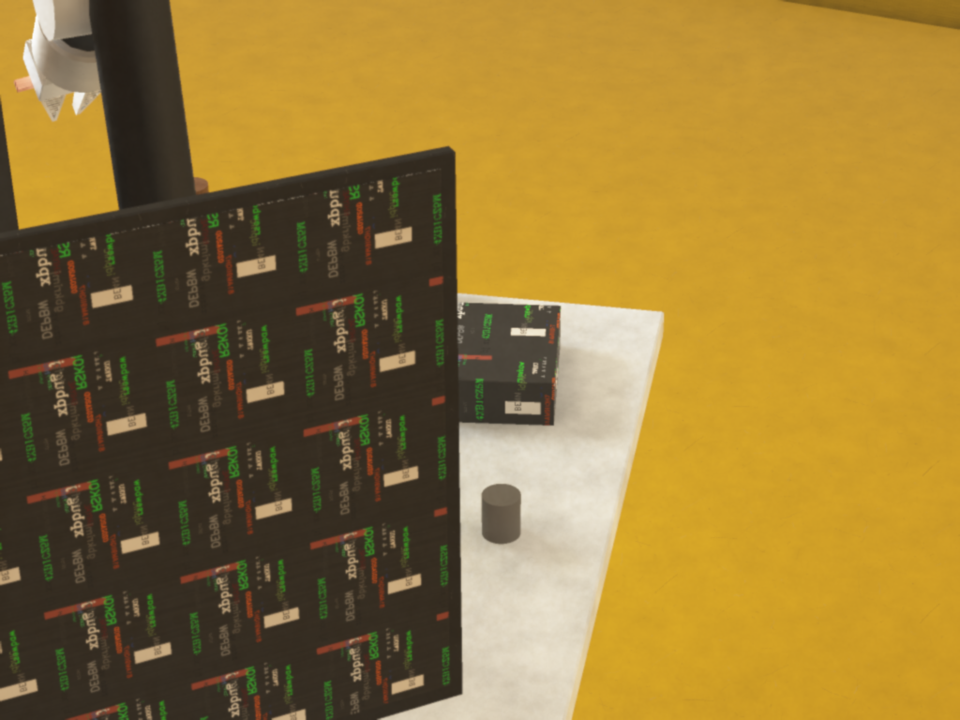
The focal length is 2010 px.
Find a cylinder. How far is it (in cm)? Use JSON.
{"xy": [501, 514], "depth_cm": 164.4}
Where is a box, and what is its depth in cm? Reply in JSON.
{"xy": [508, 363], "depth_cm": 182.0}
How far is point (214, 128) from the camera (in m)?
3.97
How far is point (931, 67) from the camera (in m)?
4.22
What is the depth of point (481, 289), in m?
3.40
